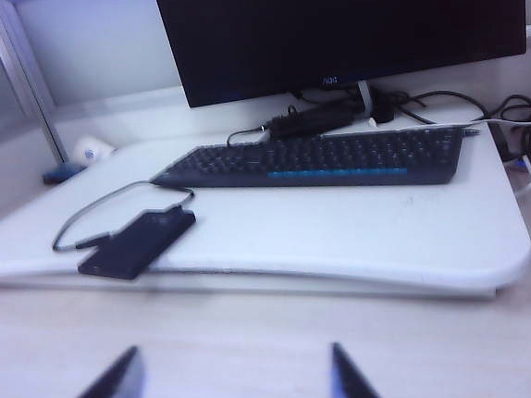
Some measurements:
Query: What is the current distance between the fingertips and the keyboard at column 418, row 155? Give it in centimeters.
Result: 44.4 cm
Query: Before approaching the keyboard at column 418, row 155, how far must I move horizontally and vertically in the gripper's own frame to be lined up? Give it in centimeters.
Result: 16.6 cm to the right, then 14.9 cm down
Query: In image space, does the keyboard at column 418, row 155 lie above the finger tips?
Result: yes
